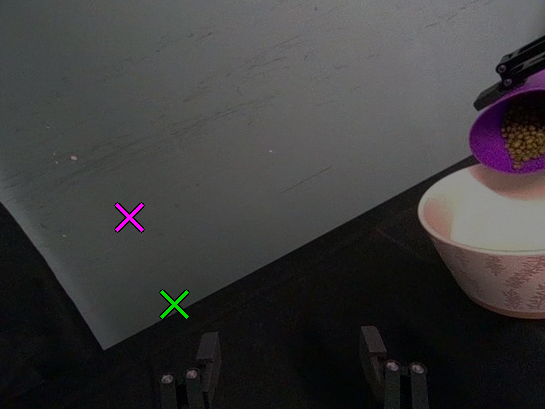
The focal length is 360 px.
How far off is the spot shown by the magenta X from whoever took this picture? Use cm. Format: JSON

{"result_cm": 65.6}

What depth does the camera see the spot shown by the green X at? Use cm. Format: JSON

{"result_cm": 73.2}

